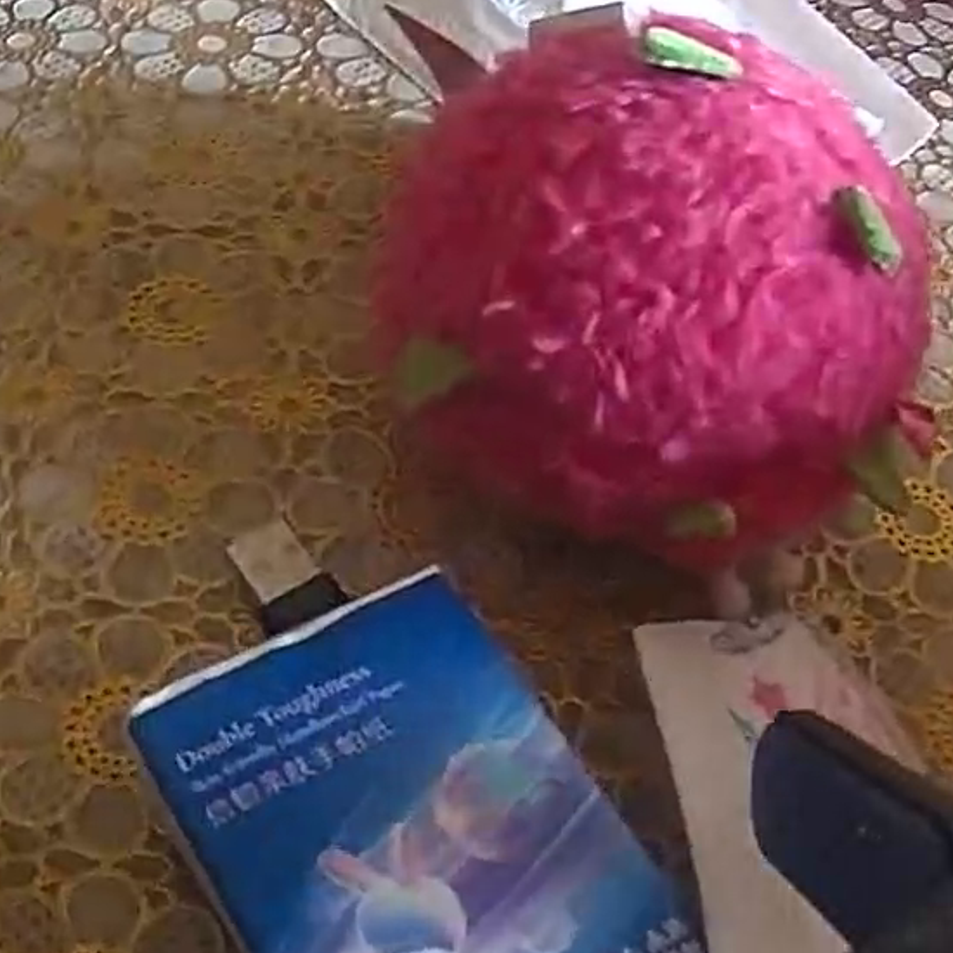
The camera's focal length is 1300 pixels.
Q1. Jaw opening for the pink plush ball in cm? Round it. Just the number.
A1. 9

Q2. Please give distance of the blue tissue pack near (423, 841) from the pink plush ball near (648, 278). Measure in cm. Round it. Just the number.
A2. 8

Q3. depth from camera for the blue tissue pack
Measure in cm. Round it. Just the number.
A3. 16

